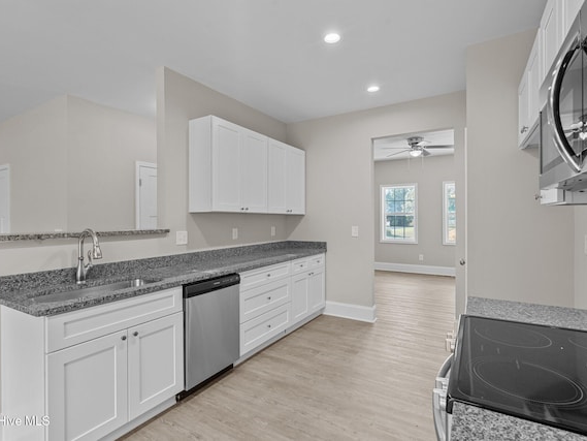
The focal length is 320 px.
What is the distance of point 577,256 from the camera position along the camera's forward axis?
7.29 ft

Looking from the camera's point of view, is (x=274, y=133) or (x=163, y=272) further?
(x=274, y=133)

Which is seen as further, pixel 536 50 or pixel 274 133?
pixel 274 133

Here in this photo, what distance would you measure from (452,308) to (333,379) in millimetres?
2850

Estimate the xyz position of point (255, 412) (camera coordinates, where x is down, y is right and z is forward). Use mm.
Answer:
(1311, -263, 2181)

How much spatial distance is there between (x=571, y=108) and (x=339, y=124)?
3.64 meters

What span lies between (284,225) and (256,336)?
1982 millimetres

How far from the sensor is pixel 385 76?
3222 millimetres

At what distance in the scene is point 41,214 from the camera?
12.3 feet

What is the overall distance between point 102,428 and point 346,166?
360cm

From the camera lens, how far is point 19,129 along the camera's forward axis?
4.21 metres

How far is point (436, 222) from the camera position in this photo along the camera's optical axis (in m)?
7.45

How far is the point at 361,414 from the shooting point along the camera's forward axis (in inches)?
85.7

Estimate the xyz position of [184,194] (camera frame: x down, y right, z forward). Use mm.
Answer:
(-247, -1054, 3053)

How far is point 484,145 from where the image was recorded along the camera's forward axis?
254 centimetres

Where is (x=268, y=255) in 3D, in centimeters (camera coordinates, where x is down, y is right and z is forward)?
(41, -29, 376)

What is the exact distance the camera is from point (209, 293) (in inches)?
96.4

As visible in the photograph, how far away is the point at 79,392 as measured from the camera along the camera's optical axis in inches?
65.3

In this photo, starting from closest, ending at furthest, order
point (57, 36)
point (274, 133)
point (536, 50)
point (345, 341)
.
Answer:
1. point (536, 50)
2. point (57, 36)
3. point (345, 341)
4. point (274, 133)

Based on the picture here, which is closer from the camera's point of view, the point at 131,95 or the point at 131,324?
the point at 131,324

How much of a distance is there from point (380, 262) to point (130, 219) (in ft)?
19.5

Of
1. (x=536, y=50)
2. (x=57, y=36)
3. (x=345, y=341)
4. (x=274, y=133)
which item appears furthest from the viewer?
(x=274, y=133)

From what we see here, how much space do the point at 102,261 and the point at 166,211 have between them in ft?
2.34
